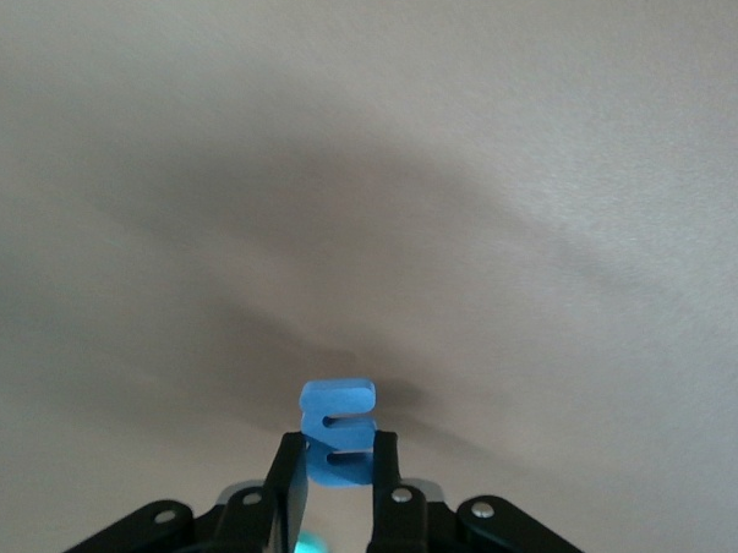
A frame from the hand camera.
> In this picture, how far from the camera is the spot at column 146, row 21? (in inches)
Its depth is about 6.3 in.
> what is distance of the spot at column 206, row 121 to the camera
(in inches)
Somewhere near 6.5 in.
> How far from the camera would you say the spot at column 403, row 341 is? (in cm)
17.6 cm, roughly.
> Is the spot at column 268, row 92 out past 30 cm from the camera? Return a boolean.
False
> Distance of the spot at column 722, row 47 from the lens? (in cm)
14.6 cm, roughly.
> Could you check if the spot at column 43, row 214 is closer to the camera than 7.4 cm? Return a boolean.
False
